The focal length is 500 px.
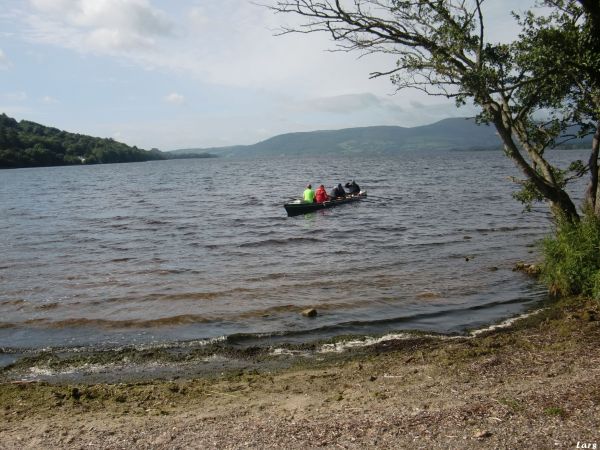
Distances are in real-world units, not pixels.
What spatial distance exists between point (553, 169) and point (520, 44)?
447 centimetres

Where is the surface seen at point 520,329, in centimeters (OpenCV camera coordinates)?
(461, 218, 1048)

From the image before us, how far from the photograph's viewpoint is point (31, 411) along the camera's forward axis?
705cm

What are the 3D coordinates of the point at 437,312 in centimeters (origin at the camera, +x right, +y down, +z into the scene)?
(342, 217, 1245)

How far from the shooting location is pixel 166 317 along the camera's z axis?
12555 mm

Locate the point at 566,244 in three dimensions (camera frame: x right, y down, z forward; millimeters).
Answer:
(6212, 455, 11680)

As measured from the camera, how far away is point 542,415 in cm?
566

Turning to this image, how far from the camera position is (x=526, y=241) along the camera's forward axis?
21641 millimetres

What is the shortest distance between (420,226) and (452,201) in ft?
43.5

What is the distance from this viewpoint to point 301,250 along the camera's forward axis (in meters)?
21.2

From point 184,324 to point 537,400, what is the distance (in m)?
8.23

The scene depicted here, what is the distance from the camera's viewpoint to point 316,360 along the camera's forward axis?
31.3 feet

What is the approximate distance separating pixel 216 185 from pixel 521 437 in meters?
63.6

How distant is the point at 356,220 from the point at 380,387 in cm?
2291

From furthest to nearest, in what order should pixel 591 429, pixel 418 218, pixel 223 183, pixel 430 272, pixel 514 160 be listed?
pixel 223 183, pixel 418 218, pixel 430 272, pixel 514 160, pixel 591 429

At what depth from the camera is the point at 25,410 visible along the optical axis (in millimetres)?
7098

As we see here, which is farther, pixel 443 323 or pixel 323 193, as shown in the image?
pixel 323 193

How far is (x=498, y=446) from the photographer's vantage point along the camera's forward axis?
510 cm

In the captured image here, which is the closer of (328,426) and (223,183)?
(328,426)

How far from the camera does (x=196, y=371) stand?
360 inches

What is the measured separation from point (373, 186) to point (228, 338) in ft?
155

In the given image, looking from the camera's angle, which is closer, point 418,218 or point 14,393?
point 14,393

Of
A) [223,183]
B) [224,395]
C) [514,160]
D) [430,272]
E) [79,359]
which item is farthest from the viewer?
[223,183]
